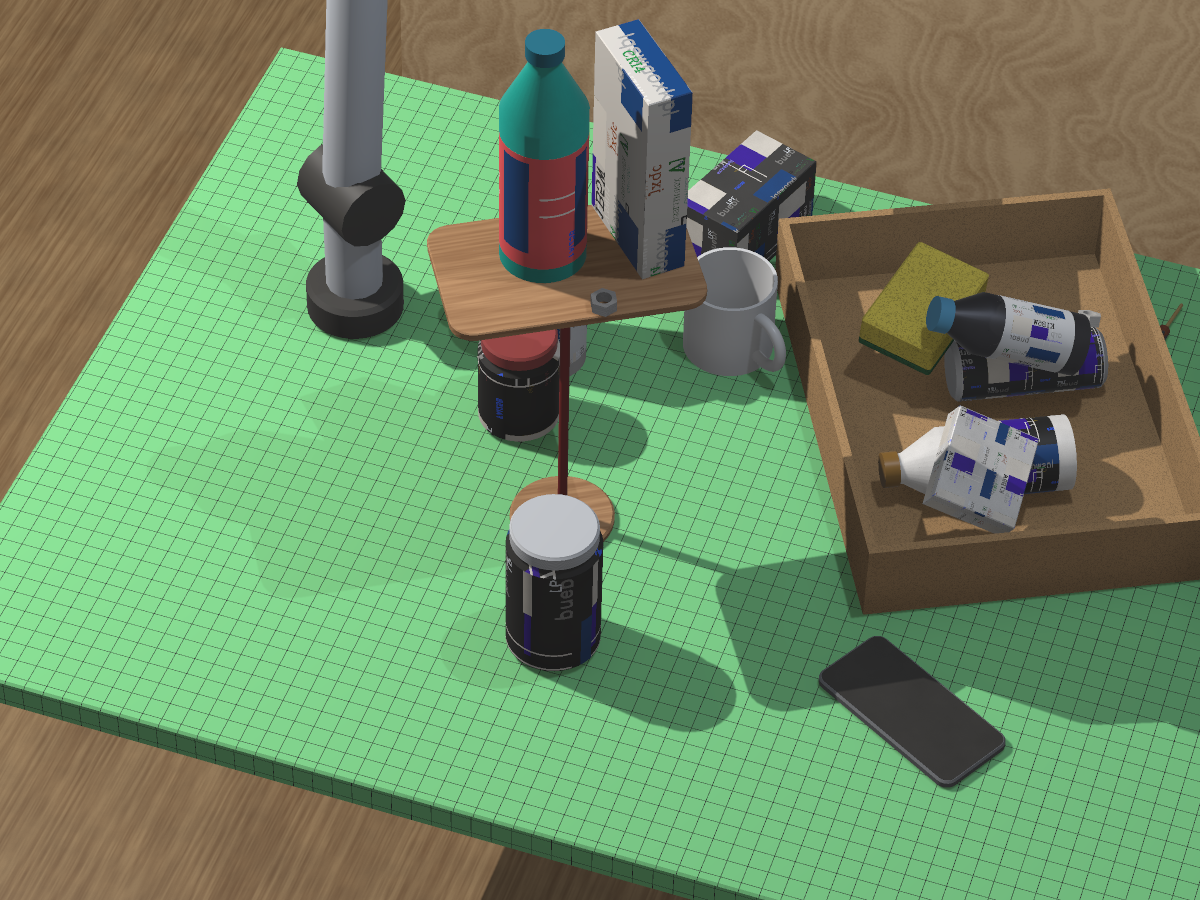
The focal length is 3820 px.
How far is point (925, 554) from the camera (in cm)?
310.5
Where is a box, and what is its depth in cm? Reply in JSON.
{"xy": [750, 197], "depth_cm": 338.2}
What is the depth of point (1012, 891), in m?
2.956
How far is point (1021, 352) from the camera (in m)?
3.227
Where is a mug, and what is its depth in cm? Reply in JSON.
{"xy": [735, 315], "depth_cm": 328.2}
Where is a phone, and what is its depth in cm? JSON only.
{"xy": [912, 711], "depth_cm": 306.7}
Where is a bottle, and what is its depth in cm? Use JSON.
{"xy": [543, 166], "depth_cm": 289.5}
